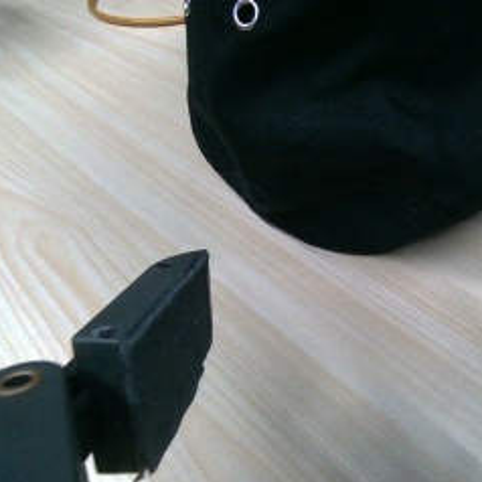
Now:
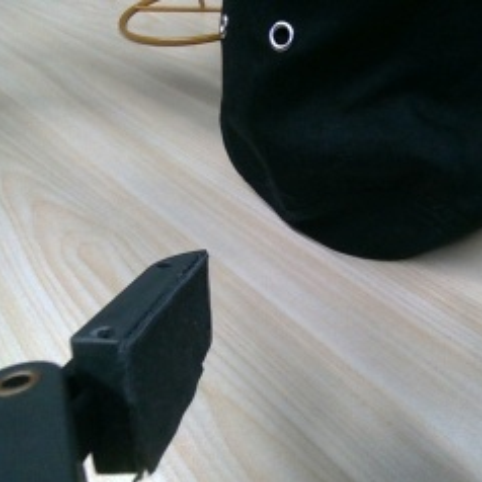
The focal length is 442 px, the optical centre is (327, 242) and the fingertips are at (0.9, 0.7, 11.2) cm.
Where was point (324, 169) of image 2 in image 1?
[294, 159]
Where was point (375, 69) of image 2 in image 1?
[348, 52]
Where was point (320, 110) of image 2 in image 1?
[290, 95]
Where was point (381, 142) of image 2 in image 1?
[355, 131]
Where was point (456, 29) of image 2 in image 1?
[434, 10]
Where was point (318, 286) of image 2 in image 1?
[290, 282]
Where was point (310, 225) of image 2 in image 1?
[282, 218]
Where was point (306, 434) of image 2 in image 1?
[273, 440]
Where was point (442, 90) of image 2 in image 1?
[419, 76]
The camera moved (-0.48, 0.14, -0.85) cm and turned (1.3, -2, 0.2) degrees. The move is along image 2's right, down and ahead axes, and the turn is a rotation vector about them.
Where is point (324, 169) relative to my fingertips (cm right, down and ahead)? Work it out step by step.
Match in image 1: (294, 159)
Lens distortion: small
Corrected for the turn = (294, 159) rotated by (-1.3, 2, -0.2) degrees = (309, 170)
Parallax in x = 309 - 324 = -15 px
Pixels from centre = 309 - 327 = -18 px
Depth = (focal length * move right - pixels from centre * move ahead) / parallax = (442 * (-0.48) - (-18) * (-0.85)) / (-15) = (-212.16 - 15.3) / (-15) = -227.46 / (-15) = 15.2 cm
Right of the camera = (x - centre x) * depth / focal length = (324 - 327) * 15.2 / 442 = -0.1 cm
Down from the camera = (y - centre y) * depth / focal length = (169 - 242) * 15.2 / 442 = -2.5 cm
From the fingertips = (right, down, depth) - fingertips = (-0.1, -2.5, 15.2) - (0.9, 0.7, 11.2) = (-1.0, -3.2, 4.0) cm
Between the fingers? no
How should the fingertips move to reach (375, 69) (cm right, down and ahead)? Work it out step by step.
Match in image 1: (348, 52)
Lens distortion: small, but the parallax is too slight for a reliable depth
Depth by eye ~ 13.8 cm
Right of the camera = (x - centre x) * depth / focal length = (375 - 327) * 13.8 / 442 = 1.5 cm
Down from the camera = (y - centre y) * depth / focal length = (69 - 242) * 13.8 / 442 = -5.4 cm
From the fingertips = (right, down, depth) - fingertips = (1.5, -5.4, 13.8) - (0.9, 0.7, 11.2) = (0.6, -6.1, 2.6) cm
Between the fingers? no
